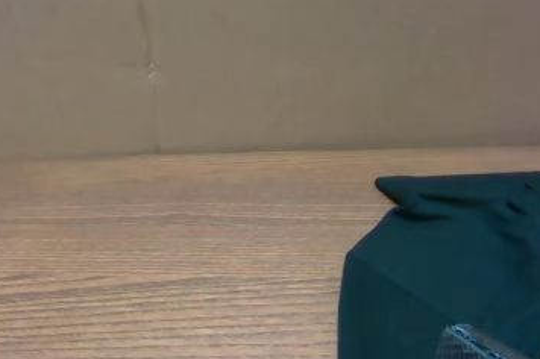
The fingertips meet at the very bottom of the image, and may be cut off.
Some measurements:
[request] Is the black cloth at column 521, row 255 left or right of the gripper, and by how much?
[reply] 252 mm right
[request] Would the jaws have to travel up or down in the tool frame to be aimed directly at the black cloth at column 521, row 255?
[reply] down
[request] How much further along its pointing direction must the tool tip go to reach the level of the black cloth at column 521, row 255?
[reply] 258 mm
